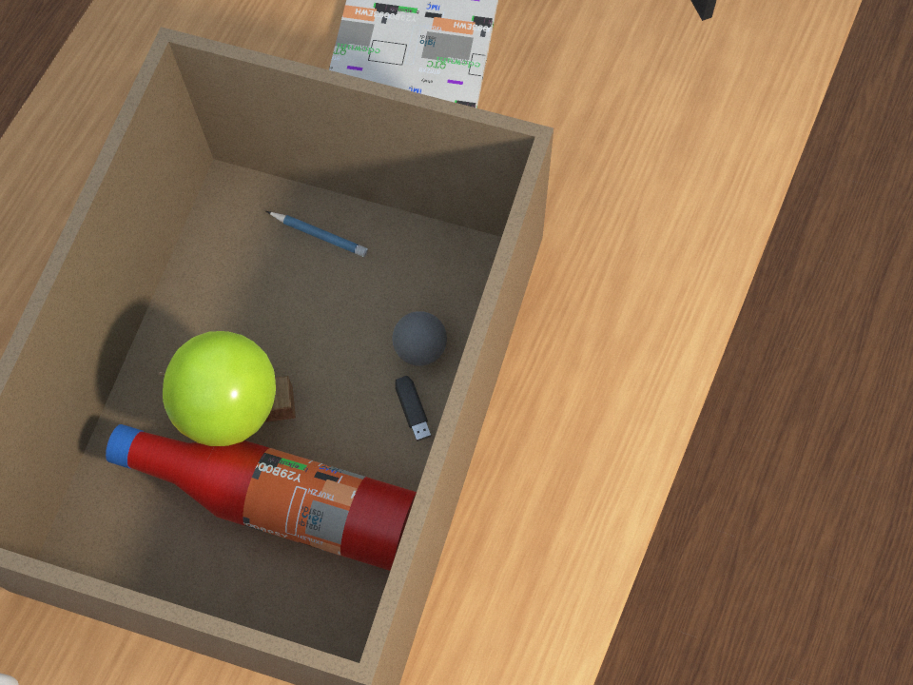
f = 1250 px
Checking: how far is the USB stick at (412,407) from my camera right now?
A. 97.3 centimeters
B. 152.0 centimeters
C. 62.3 centimeters
A
Depth reading at the surface at (677,172)?
A. 191.8 centimeters
B. 32.3 centimeters
C. 58.5 centimeters
D. 105.9 centimeters
D
Can you tell if the surface at (305,40) is closer to the camera than the bottle at (276,493)?
A. Yes
B. No
B
Give me the depth of the ball at (419,338).
A. 48.6 centimeters
B. 95.8 centimeters
B
Which is the far one, the surface at (201,391) or the pen at (320,234)?
A. the surface at (201,391)
B. the pen at (320,234)
B
Camera-wise, the surface at (176,601) or the surface at (88,68), which is closer?
A. the surface at (176,601)
B. the surface at (88,68)
A
Camera-to-surface at (339,65) range?
A. 109.5 centimeters
B. 167.2 centimeters
A
